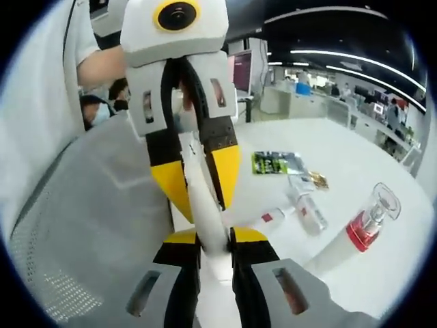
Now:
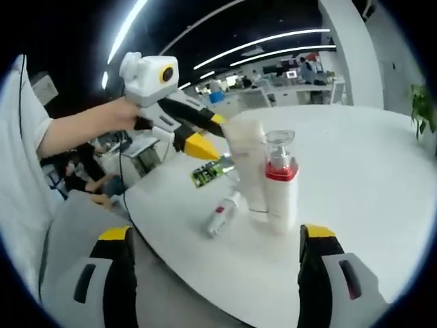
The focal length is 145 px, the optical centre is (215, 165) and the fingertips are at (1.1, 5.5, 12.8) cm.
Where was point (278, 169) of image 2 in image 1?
[363, 231]
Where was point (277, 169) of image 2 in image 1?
[361, 231]
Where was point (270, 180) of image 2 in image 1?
[348, 237]
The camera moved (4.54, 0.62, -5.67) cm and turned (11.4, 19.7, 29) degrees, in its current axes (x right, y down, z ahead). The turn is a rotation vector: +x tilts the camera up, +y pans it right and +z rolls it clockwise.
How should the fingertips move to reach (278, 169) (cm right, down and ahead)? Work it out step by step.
In image 1: (363, 231)
Lens distortion: too large to triangulate
Estimated depth ≈ 15.9 cm
Right of the camera ≈ 7.3 cm
Down from the camera ≈ 0.5 cm
Offset = (right, down, depth) - fingertips = (7.3, 0.5, 15.9) - (1.1, 5.5, 12.8) = (6.2, -5.0, 3.1) cm
Is that point where the fingertips would close? no
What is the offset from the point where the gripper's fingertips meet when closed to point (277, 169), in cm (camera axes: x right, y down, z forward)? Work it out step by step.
In image 1: (361, 231)
Lens distortion: too large to triangulate
Estimated depth ≈ 15.9 cm
Right of the camera ≈ 7.2 cm
Down from the camera ≈ 0.6 cm
Offset = (right, down, depth) - fingertips = (7.2, 0.6, 15.9) - (1.1, 5.5, 12.8) = (6.1, -4.9, 3.1) cm
Is that point where the fingertips would close? no
